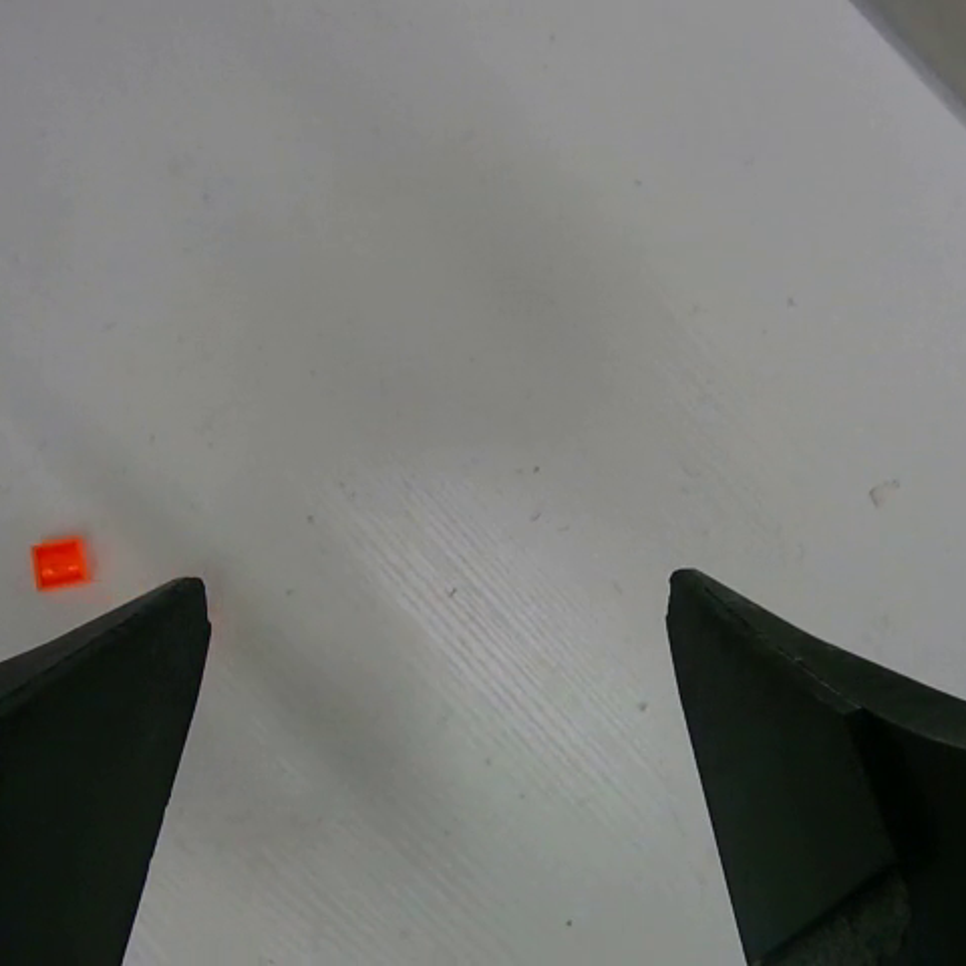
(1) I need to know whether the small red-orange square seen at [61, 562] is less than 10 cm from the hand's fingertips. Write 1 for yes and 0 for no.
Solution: 0
